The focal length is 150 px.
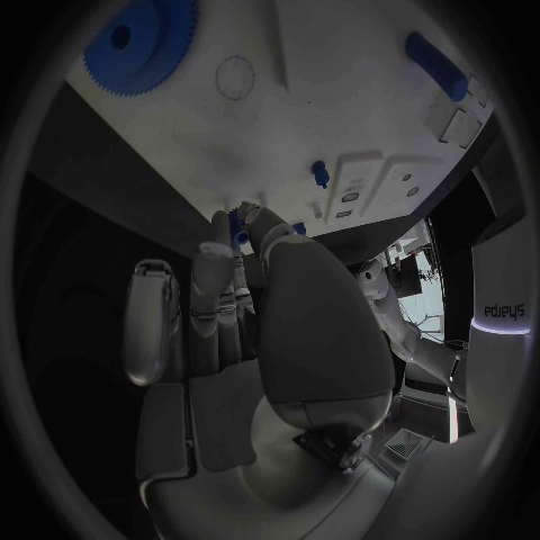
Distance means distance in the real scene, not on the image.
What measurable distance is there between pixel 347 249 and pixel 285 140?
0.378m

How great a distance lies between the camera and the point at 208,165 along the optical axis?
0.113 m

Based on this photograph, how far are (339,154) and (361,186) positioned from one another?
2.18 inches

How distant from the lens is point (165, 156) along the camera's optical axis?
9.2cm

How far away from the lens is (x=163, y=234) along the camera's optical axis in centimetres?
19.0

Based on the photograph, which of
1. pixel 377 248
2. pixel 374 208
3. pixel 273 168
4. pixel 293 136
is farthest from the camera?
pixel 377 248

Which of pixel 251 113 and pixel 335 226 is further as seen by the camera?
pixel 335 226

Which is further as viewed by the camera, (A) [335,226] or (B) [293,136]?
(A) [335,226]

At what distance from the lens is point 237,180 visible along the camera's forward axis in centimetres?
13.6

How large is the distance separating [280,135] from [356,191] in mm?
118

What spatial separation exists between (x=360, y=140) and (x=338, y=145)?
0.075ft

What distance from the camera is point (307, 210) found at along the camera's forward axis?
0.670 ft

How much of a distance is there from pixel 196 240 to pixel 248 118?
0.183 meters

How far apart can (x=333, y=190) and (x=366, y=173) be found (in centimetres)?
4.2

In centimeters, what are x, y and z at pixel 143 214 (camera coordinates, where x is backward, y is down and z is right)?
(-14.1, -5.3, -14.8)

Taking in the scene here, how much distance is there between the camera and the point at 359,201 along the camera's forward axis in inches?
7.22

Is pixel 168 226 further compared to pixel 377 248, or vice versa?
pixel 377 248

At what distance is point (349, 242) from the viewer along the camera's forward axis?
1.183 feet

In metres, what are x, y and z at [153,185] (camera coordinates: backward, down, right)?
(-0.112, -0.065, -0.109)

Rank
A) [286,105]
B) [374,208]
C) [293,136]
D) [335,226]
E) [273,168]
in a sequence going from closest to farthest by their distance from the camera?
[286,105] < [293,136] < [273,168] < [374,208] < [335,226]

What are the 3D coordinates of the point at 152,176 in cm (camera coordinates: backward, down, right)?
(-10.3, -6.8, -10.4)

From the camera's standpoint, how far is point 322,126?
0.309 feet

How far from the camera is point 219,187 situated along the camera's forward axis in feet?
0.454
